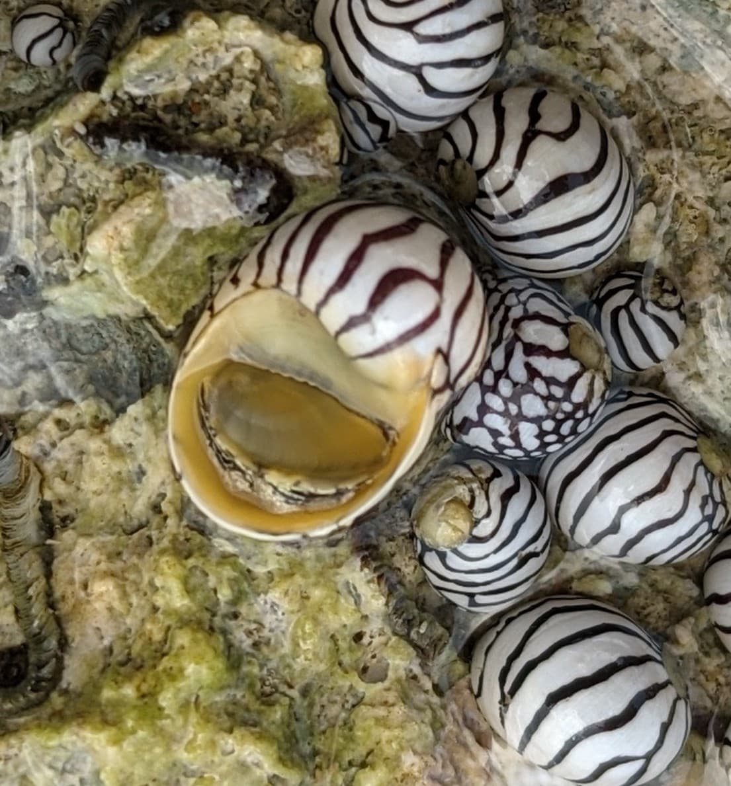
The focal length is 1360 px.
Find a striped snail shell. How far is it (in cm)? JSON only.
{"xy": [324, 368], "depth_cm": 5.0}
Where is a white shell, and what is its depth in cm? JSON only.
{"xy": [369, 323], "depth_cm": 4.5}
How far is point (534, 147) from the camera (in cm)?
5.1
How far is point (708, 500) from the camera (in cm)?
5.4
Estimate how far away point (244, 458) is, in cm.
5.0
